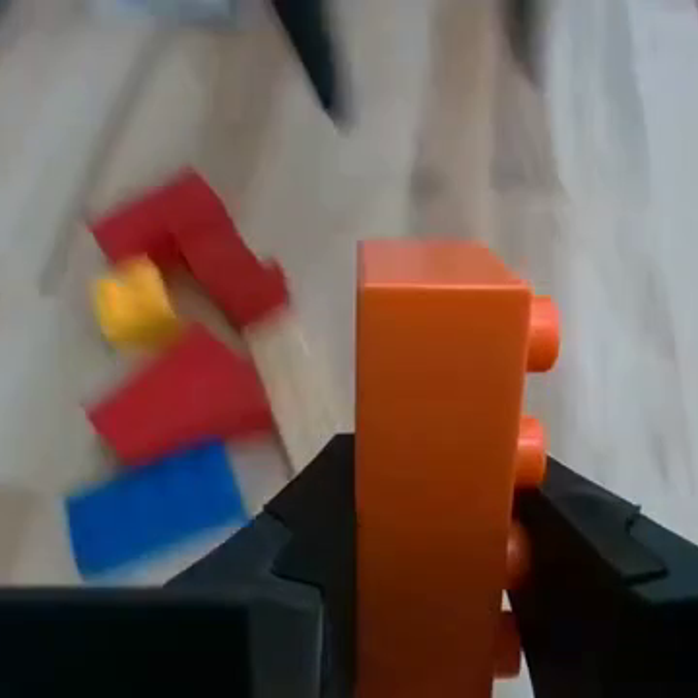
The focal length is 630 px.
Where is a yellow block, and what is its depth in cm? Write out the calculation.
Pixel: (138, 320)
Edges: (100, 321), (166, 295)
Apparent span = √((166 − 100)² + (321 − 295)²) = 71 px
Real span ≈ 3.2 cm
Distance = focal length × real span / apparent span = 630 × 3.2 / 71 = 28.4 cm
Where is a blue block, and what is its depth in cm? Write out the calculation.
Pixel: (173, 497)
Edges: (70, 538), (233, 479)
Apparent span = √((233 − 70)² + (538 − 479)²) = 173 px
Real span ≈ 6.3 cm
Distance = focal length × real span / apparent span = 630 × 6.3 / 173 = 22.9 cm
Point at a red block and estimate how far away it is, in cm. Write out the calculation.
Pixel: (190, 400)
Edges: (124, 462), (248, 362)
Apparent span = √((248 − 124)² + (462 − 362)²) = 159 px
Real span ≈ 6.2 cm
Distance = focal length × real span / apparent span = 630 × 6.2 / 159 = 24.6 cm
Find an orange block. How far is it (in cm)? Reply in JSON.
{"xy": [452, 332], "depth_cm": 6.7}
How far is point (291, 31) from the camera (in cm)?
14.6
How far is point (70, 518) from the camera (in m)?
0.240
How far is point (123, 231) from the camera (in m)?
0.304
